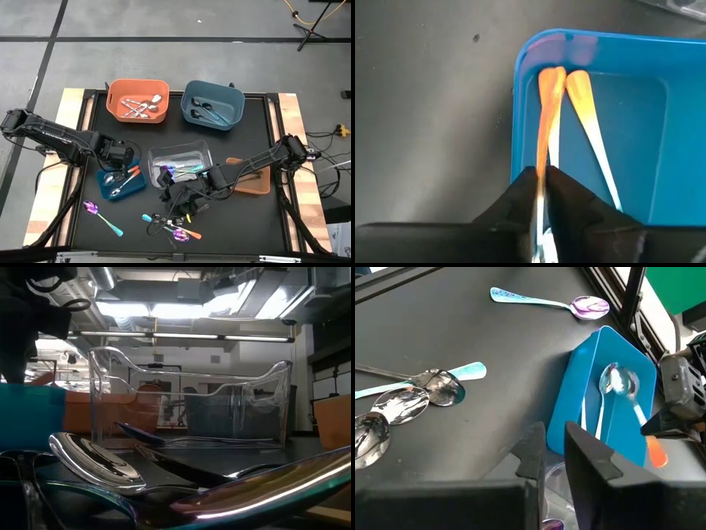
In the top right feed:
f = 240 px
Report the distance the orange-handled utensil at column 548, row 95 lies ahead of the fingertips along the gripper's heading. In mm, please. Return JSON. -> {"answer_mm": 68}
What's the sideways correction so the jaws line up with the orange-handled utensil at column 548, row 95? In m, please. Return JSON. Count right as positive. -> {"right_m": 0.011}
